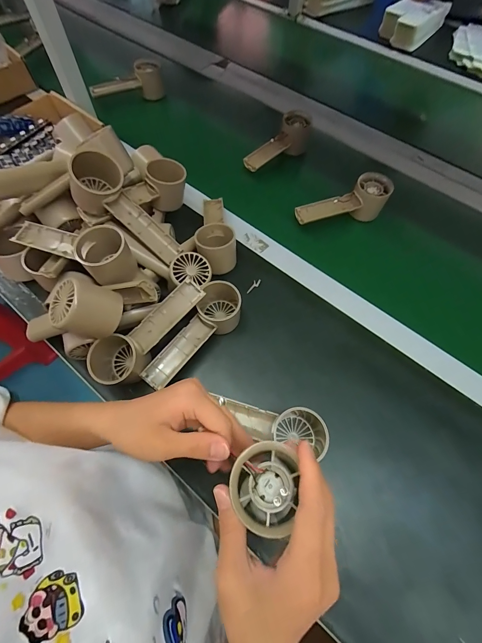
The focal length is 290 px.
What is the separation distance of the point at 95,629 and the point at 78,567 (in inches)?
1.24

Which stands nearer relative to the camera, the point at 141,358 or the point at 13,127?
the point at 141,358

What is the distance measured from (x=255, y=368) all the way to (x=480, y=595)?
32.4cm

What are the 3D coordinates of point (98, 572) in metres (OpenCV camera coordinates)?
(-0.089, 0.157, 0.182)

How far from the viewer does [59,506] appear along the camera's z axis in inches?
7.45

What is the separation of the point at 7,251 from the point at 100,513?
0.357 m

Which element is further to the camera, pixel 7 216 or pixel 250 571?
pixel 7 216

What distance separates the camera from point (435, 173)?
0.585 meters

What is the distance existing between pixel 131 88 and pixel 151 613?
85.1 cm

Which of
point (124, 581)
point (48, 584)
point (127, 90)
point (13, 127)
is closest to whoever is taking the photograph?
point (48, 584)

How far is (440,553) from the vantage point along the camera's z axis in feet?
1.004

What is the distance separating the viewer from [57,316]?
0.952 feet

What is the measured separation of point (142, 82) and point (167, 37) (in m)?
0.305

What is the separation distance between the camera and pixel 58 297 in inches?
12.15

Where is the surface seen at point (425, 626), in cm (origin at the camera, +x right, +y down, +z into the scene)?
(18.0, 29.8, 28.4)

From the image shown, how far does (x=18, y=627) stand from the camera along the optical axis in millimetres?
142

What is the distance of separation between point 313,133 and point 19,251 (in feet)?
1.746

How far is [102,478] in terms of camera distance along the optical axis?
0.763 ft

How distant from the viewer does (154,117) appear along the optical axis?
0.767 m

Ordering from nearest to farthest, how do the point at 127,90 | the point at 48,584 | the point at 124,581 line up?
the point at 48,584
the point at 124,581
the point at 127,90

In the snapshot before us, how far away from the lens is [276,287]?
1.453 feet

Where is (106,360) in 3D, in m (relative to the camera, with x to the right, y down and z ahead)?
(-0.176, 0.051, 0.381)

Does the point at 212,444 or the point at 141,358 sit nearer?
the point at 212,444
